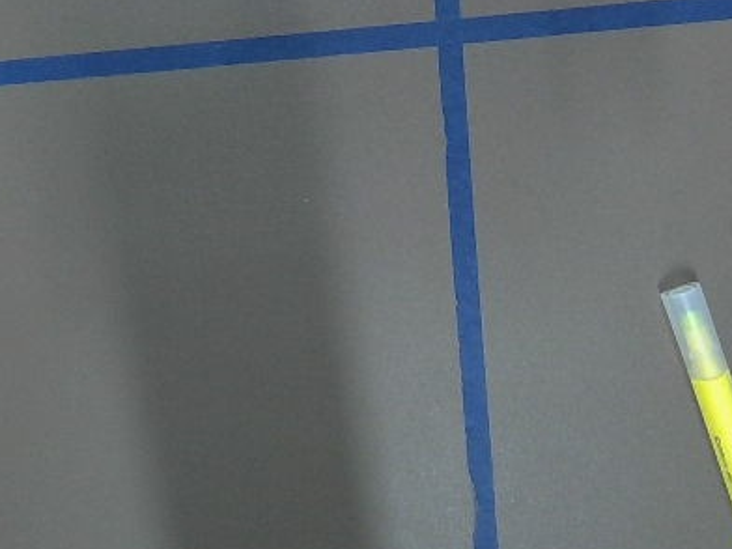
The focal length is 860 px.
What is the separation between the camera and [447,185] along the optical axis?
0.346 metres

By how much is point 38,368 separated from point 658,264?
26.2 centimetres

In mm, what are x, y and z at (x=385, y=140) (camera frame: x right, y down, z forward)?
(8, -54, 346)

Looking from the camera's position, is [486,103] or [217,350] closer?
[486,103]

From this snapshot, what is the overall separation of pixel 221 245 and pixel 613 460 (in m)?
0.184

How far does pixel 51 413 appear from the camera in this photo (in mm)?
376

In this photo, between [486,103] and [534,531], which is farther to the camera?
[534,531]

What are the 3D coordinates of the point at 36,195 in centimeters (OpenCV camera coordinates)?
(-13.8, -3.3, 36.3)

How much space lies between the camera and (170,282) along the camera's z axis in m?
0.363

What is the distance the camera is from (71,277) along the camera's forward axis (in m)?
0.366

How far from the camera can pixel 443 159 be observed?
13.56 inches

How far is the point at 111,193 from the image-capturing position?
14.15 inches

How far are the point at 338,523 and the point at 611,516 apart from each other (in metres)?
0.113

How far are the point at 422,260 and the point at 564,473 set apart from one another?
0.105 meters

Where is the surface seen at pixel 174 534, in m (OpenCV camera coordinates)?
(-0.082, 0.111, 0.379)

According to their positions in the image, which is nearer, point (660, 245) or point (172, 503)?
point (660, 245)

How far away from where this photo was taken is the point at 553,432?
357 mm

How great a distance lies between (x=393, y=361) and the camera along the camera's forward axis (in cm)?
35.9

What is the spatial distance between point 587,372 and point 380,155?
12.2cm

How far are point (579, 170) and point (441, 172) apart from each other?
55mm

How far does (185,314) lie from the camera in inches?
14.34
